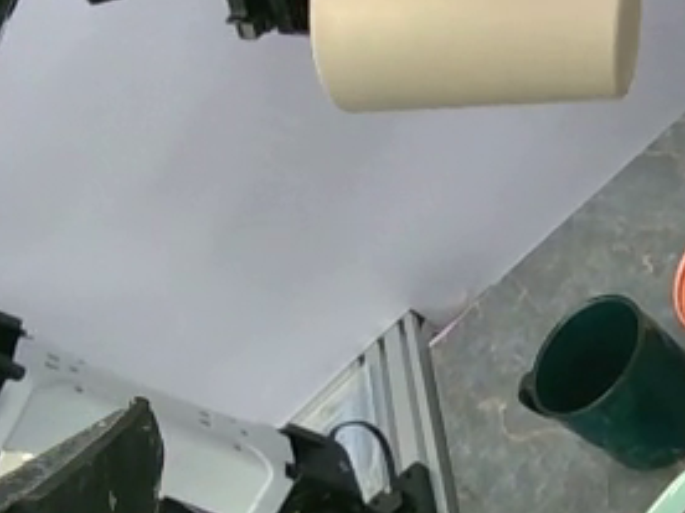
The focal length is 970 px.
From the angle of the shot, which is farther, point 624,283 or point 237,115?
point 237,115

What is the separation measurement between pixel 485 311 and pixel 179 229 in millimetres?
296

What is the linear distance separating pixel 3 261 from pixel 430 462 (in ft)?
1.46

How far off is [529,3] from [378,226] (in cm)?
55.5

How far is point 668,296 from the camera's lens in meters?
0.69

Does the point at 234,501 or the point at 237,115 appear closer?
the point at 234,501

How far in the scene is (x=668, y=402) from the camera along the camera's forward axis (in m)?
0.57

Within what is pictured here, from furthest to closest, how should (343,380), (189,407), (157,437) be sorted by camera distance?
(343,380)
(189,407)
(157,437)

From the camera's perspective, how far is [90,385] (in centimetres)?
60.8

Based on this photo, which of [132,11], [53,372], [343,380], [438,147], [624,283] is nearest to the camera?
[53,372]

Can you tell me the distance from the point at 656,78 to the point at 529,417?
13.53 inches

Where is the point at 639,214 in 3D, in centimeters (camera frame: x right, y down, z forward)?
(24.4, -3.5, 77.7)

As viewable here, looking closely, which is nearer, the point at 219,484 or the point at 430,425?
the point at 219,484

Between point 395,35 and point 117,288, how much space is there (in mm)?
617

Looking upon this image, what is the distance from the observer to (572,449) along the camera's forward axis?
68.2 cm

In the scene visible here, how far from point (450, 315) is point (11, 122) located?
450 millimetres

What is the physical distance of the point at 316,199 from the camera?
0.92 meters

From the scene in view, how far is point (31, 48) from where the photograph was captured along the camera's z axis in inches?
32.96

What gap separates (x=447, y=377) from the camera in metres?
0.87

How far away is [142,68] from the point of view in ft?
2.79

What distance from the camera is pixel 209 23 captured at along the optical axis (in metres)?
0.83

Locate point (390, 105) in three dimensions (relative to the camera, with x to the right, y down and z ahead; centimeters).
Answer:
(2.3, -6.7, 43.6)

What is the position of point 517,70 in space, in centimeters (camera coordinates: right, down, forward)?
(7.4, -7.7, 40.2)
